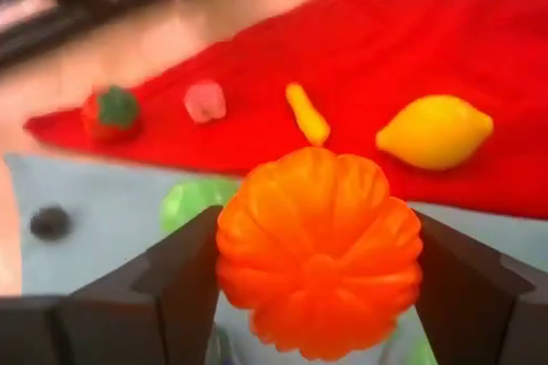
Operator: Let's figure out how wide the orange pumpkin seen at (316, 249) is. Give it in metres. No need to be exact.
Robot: roughly 0.04 metres
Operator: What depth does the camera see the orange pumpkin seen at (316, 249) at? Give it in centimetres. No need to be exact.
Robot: Approximately 8 centimetres.
